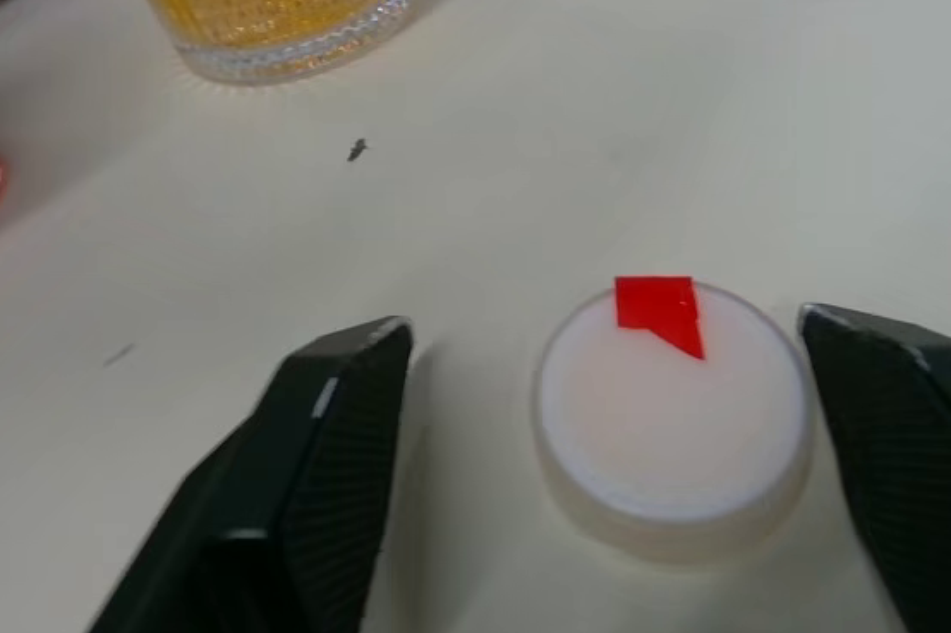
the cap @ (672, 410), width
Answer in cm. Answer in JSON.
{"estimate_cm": 3.7}
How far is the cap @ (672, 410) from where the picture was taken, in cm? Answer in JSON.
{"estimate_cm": 9.1}
